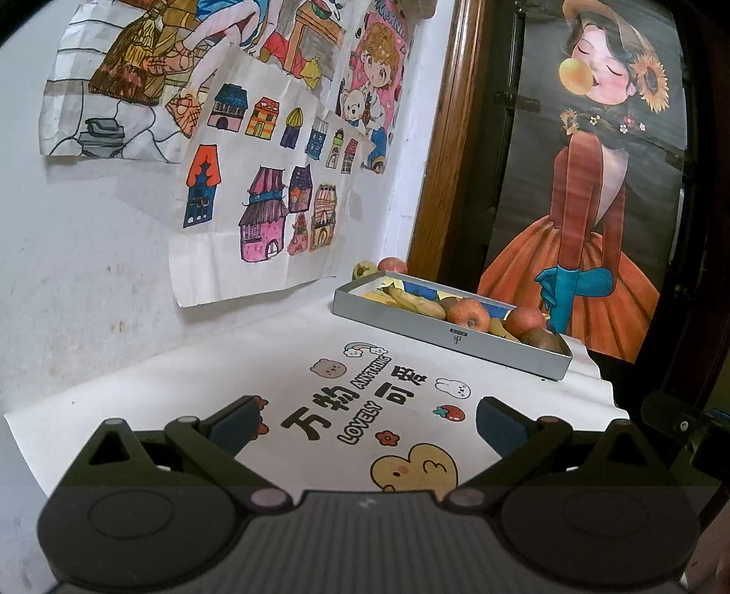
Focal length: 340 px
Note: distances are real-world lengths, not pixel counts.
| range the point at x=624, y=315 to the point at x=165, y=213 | 110.1 centimeters |
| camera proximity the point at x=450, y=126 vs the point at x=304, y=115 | the point at x=304, y=115 |
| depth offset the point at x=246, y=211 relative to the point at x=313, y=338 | -5.8 centimeters |
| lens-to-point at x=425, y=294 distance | 67.0 centimeters |
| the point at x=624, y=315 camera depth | 80.3 centimeters |
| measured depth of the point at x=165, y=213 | 24.2 centimeters |
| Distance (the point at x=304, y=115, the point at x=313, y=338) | 27.3 centimeters |
